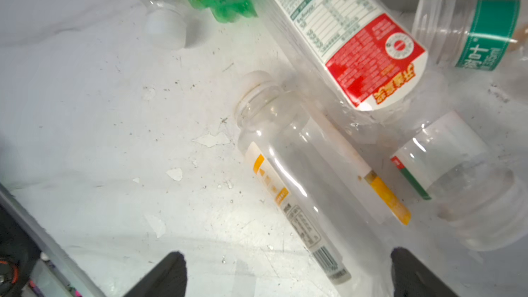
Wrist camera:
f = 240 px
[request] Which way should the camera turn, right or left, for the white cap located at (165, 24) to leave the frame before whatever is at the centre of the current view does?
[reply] right
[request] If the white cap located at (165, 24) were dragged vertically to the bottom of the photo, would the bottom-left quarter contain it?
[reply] yes
